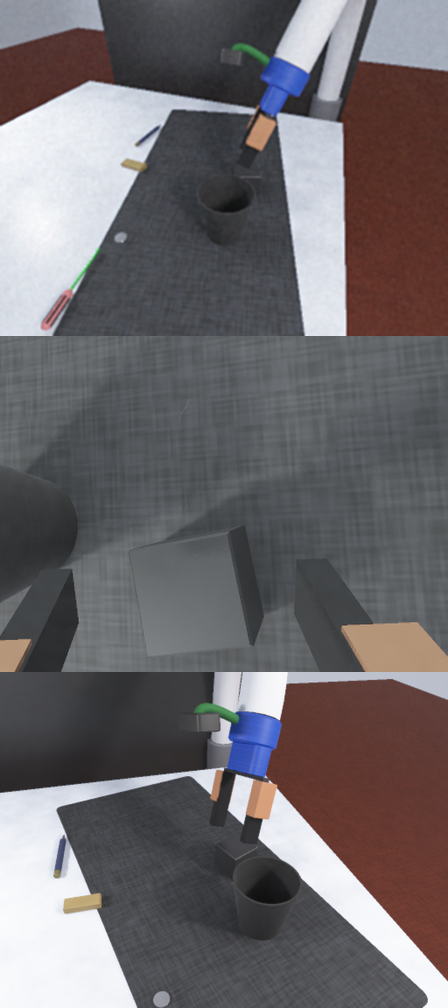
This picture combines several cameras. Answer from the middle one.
Q: Depth of the block at (197,594) from the viewer (inches)? Use a full sentence.
A: In this image, the depth of the block at (197,594) is roughly 7 inches.
Q: How far is the spot at pixel (76,553) from me, looking through this camera (inches)? Use a full sentence.
A: The camera's distance to the spot at pixel (76,553) comes out to 10 inches.
Q: The spot at pixel (165,512) or the spot at pixel (198,607): which one is nearer the camera? Use a full sentence.
A: Looking at the spot at pixel (165,512) and the spot at pixel (198,607), the camera sits closer to the spot at pixel (198,607).
